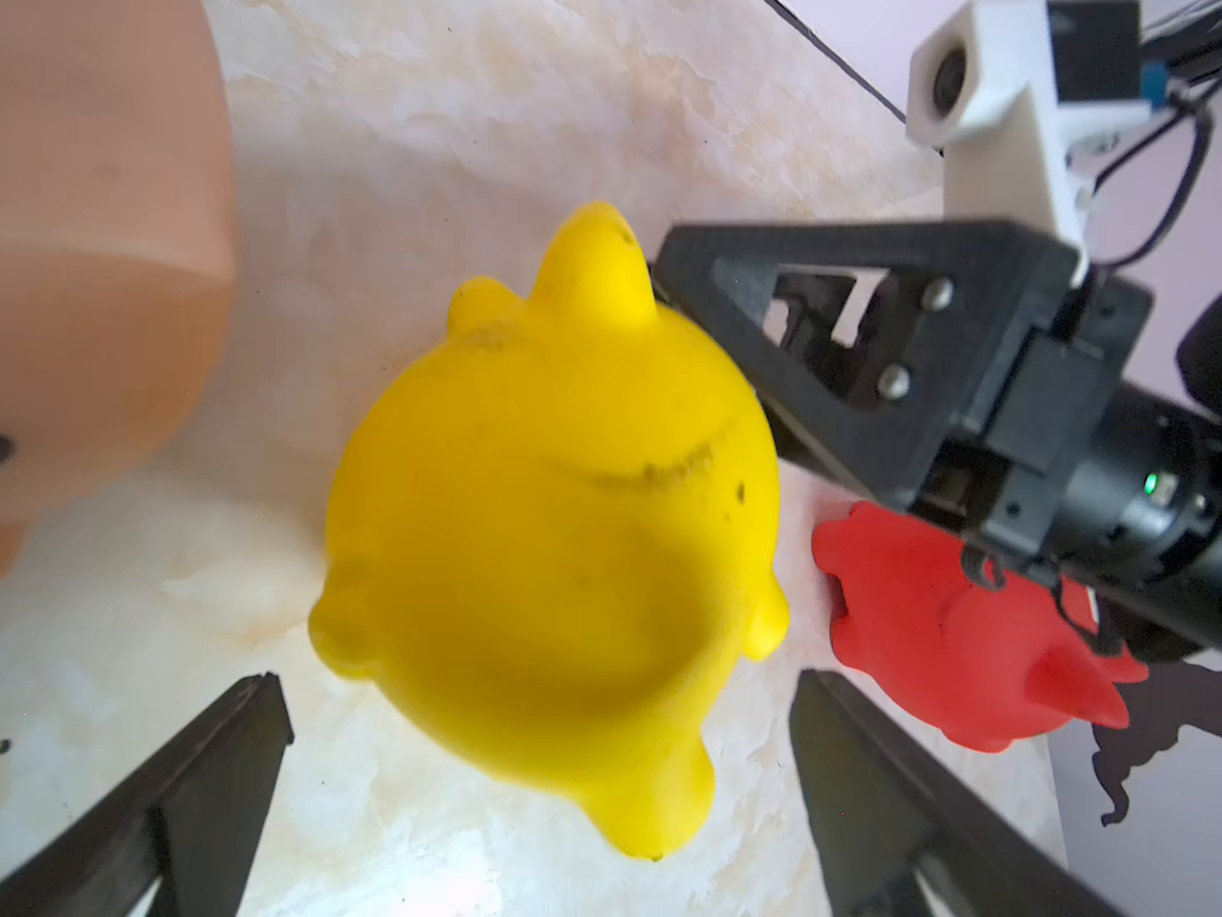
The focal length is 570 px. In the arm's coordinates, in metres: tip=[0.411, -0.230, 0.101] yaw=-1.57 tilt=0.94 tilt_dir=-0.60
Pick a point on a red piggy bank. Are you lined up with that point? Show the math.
Red piggy bank: at (948, 648)
Going straight down, the gripper lands at: (348, 643)
Error right in the picture ≈ 0.251 m
Error up in the picture ≈ -0.016 m
Picture right, in the arm's axes = (cos(yaw), sin(yaw)) = (cos(-1.57), sin(-1.57)) = (0.001, -1.000)
Picture up, in the arm's axes = (-sin(yaw), cos(yaw)) = (1.000, 0.001)
Move = error right · picture right + error up · picture up = 0.251 · (0.001, -1.000) + (-0.016) · (1.000, 0.001) = (-0.016, -0.251) m
New position = tip + move = (0.411, -0.230) + (-0.016, -0.251) = (0.395, -0.481) m
Length of the move = √((-0.016)² + (-0.251)²) = 0.252 m
Lined up (within 0.02 m)? 0.252 ≥ 0.02, so no
